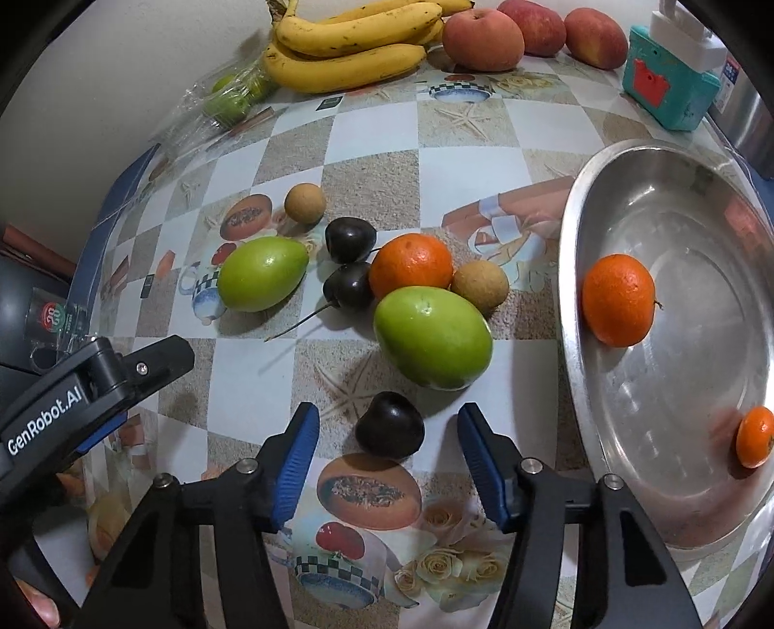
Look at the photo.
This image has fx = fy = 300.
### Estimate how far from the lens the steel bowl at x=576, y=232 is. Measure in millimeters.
99

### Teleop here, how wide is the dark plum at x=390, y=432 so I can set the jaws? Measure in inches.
1.1

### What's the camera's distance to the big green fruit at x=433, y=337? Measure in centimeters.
9.2

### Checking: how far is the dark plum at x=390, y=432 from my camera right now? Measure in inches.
4.5

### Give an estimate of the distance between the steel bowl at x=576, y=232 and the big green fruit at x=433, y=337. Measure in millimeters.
77

